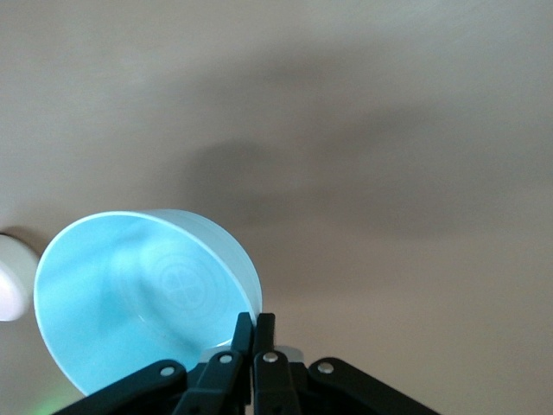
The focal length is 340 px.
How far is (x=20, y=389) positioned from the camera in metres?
0.59

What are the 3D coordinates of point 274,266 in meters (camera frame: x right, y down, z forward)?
(-0.005, 0.066, 0.382)

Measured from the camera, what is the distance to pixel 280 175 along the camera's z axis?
33.1 centimetres

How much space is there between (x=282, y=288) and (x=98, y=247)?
24.4 centimetres

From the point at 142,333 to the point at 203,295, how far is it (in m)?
0.04

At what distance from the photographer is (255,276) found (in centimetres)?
17.4

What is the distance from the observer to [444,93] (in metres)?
0.27

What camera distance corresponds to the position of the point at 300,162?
0.32 meters

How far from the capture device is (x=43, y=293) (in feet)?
0.54

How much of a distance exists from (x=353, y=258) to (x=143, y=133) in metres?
0.26

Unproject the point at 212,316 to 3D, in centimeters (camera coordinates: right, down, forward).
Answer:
(-4.2, 6.8, 21.1)

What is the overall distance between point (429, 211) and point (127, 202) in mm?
329

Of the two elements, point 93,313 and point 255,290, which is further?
point 93,313

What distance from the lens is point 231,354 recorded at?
0.388ft

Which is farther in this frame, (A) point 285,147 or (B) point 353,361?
(B) point 353,361

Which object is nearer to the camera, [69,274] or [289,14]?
[69,274]

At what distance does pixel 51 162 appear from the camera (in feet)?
1.28
